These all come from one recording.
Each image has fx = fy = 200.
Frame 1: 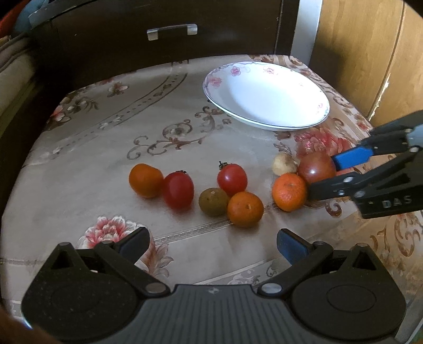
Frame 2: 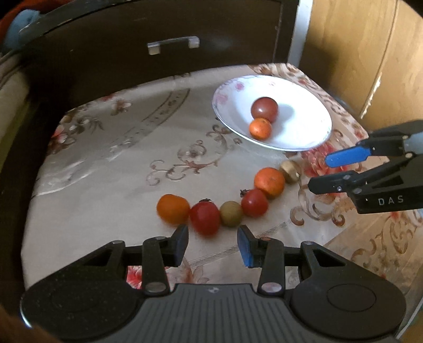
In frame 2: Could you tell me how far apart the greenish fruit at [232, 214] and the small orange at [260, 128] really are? 12.1 centimeters
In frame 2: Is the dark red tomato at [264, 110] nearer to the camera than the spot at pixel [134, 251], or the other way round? the spot at pixel [134, 251]
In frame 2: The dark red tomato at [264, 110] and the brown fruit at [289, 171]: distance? 9.5 centimeters
